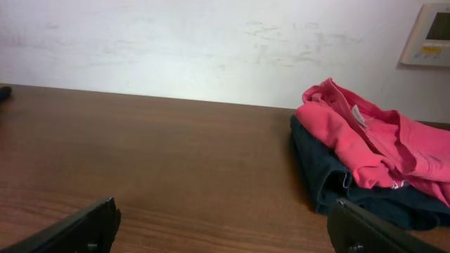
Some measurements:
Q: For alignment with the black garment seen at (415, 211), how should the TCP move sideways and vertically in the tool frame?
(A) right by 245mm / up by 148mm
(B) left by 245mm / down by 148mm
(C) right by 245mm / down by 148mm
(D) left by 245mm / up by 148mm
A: (C)
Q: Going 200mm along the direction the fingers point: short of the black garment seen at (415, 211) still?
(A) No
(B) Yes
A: (A)
